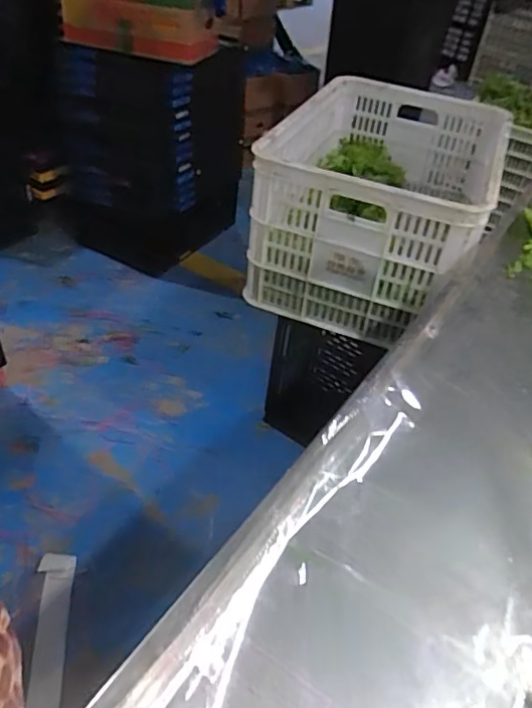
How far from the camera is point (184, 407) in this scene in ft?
5.711

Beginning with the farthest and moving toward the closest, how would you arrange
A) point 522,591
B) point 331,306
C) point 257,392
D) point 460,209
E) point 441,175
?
1. point 257,392
2. point 441,175
3. point 331,306
4. point 460,209
5. point 522,591

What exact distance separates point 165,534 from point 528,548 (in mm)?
1116

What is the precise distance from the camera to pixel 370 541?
50.3 centimetres

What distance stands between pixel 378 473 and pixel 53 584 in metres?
1.020

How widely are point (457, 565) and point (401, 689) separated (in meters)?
0.118

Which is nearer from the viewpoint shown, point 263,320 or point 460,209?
point 460,209

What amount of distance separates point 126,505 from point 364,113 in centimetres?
116.4

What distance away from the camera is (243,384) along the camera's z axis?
5.885 feet

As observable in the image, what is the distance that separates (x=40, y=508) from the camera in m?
1.444

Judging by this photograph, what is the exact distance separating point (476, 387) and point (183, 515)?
104.7 centimetres

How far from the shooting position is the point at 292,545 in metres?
0.486

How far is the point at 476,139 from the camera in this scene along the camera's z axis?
1.329 m

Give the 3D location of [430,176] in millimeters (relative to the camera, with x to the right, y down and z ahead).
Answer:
(414, -446, 1424)

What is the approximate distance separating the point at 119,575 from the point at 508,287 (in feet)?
3.492

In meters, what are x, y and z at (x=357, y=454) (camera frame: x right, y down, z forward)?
(0.090, 0.098, 0.559)

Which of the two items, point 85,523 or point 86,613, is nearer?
point 86,613

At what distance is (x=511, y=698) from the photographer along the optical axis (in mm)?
419

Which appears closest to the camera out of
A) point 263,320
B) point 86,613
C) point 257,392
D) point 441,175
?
point 86,613

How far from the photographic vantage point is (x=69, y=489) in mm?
1493

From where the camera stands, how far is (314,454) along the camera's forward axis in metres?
0.548

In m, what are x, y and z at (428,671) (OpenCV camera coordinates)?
(0.123, 0.240, 0.429)
